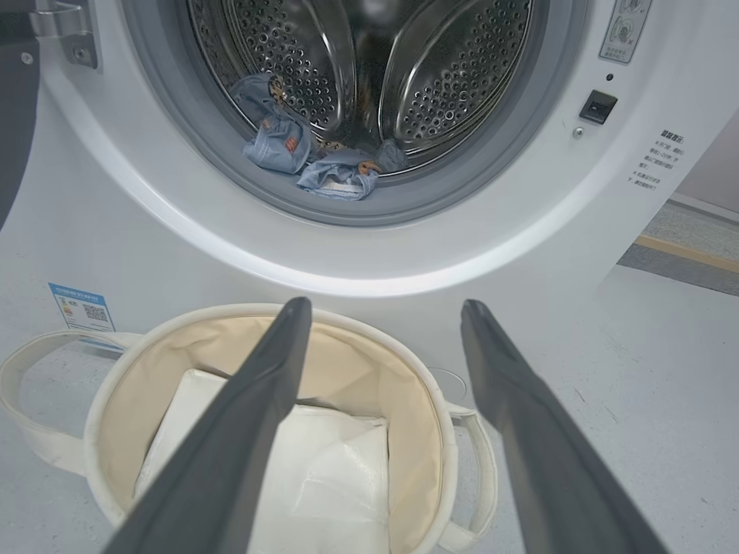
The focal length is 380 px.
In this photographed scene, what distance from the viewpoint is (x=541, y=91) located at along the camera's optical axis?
0.276 meters

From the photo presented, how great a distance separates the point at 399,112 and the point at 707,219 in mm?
1377

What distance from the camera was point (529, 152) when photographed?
0.313 metres

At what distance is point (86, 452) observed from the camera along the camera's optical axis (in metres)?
0.282

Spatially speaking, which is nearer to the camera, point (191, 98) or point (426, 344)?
point (191, 98)

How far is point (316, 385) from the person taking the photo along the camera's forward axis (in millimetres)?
474

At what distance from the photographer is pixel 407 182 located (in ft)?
1.200

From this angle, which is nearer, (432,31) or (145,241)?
(145,241)

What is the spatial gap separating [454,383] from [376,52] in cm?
52.0

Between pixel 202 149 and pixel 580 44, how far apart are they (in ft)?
1.046

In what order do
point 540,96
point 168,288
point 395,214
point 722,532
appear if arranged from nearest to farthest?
point 540,96 → point 395,214 → point 168,288 → point 722,532

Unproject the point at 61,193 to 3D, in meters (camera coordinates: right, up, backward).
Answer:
(-0.295, 0.080, -0.370)

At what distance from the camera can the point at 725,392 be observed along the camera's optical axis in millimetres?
800

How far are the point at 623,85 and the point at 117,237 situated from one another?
1.587 ft

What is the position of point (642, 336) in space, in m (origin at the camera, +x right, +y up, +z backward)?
(0.688, -0.153, -0.894)

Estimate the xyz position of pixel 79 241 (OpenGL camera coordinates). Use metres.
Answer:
(-0.304, 0.037, -0.409)

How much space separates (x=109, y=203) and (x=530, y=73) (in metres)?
0.392

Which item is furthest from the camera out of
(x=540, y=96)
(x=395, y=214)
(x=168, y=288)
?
(x=168, y=288)

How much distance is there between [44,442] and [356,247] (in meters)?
0.307

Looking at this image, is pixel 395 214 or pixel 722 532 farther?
pixel 722 532

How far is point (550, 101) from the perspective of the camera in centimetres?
27.9

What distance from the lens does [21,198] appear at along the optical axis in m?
0.380

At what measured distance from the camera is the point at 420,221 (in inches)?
14.66
